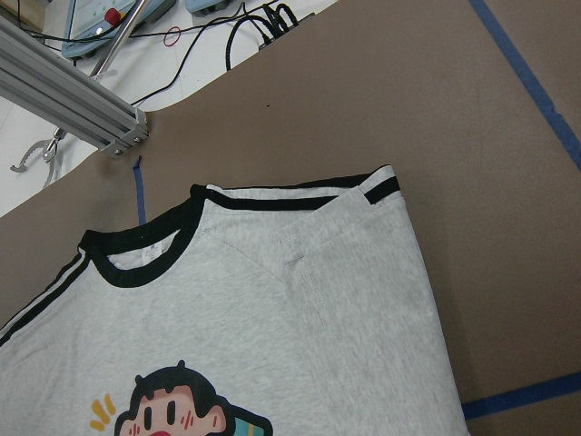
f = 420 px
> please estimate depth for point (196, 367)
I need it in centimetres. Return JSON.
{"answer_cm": 38.3}
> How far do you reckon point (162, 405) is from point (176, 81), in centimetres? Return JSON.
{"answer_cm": 52.1}
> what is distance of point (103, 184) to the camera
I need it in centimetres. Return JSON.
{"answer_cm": 53.6}
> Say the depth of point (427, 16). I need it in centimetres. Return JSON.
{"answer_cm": 39.1}
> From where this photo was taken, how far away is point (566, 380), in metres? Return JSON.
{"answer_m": 0.257}
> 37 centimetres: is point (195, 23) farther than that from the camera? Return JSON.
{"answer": true}
